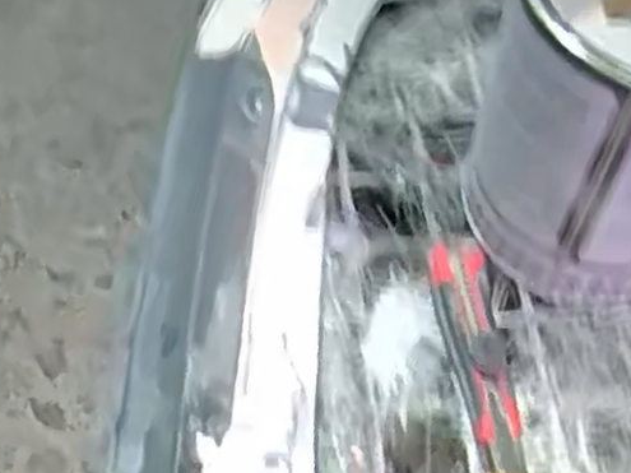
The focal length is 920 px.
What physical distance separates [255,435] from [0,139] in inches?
48.42

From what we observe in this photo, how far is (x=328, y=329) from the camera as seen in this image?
1.852 ft

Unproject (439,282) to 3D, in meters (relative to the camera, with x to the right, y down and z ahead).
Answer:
(0.076, 0.028, 0.564)

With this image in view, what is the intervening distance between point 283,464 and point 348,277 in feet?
0.469

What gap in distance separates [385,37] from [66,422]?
85.6cm

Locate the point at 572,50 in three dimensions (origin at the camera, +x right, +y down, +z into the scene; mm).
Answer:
(125, -90, 436)

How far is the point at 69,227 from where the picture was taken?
1471mm

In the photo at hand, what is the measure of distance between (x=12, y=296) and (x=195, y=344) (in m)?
1.016

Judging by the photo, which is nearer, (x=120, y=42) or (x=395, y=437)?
(x=395, y=437)

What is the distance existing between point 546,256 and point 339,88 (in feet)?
0.595

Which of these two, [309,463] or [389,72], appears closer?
[309,463]

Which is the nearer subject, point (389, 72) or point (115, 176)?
point (389, 72)

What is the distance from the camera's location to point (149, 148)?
1522mm

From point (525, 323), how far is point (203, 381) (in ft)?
0.689

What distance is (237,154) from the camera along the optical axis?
0.565m

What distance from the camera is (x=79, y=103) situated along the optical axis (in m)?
1.572

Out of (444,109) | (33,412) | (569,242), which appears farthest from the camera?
(33,412)

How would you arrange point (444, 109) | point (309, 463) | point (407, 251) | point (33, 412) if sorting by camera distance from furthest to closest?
point (33, 412)
point (444, 109)
point (407, 251)
point (309, 463)

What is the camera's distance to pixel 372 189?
62.6 centimetres

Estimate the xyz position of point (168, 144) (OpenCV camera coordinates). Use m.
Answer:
(-0.093, -0.059, 0.585)

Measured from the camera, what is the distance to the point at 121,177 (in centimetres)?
150.8

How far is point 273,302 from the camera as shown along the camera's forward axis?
0.522m

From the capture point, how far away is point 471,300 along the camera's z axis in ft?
1.877
